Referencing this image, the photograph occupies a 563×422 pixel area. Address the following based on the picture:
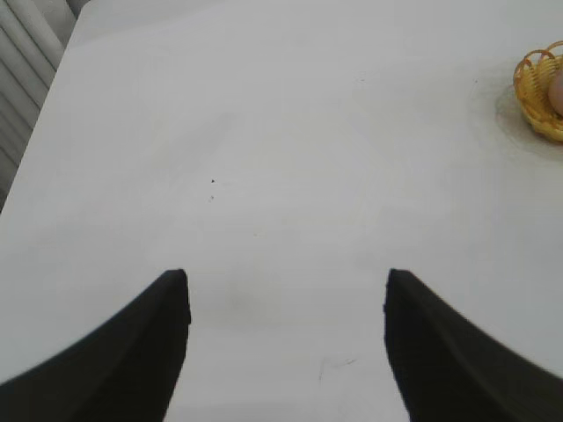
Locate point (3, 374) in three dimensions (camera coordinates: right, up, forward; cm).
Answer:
(-21.4, -13.2, 34.6)

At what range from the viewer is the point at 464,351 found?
0.269ft

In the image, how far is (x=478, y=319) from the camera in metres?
0.334

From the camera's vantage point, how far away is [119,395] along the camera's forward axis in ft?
0.252

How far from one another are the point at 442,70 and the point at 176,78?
302 millimetres

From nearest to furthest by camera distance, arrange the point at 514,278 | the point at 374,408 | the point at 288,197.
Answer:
the point at 374,408 → the point at 514,278 → the point at 288,197

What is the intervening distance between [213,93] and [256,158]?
0.375ft

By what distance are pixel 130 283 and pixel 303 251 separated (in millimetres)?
146

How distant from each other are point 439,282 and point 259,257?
145mm

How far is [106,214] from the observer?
0.426 m

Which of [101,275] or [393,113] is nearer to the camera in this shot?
[101,275]

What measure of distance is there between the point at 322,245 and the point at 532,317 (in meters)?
0.164

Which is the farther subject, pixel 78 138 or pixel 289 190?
pixel 78 138

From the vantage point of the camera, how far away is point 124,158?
1.531ft

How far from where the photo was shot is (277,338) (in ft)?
1.124

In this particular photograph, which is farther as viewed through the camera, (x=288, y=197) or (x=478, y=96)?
(x=478, y=96)

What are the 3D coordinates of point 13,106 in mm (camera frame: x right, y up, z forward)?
(-351, 119, 588)

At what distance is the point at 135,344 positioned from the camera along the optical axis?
0.085m

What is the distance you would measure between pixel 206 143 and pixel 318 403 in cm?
27.2

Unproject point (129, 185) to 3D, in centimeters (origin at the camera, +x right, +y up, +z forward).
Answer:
(-15.4, 1.4, 44.5)

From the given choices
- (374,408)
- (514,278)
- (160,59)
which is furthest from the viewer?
(160,59)

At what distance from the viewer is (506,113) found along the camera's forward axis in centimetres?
45.4

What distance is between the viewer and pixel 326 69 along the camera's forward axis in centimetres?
52.1
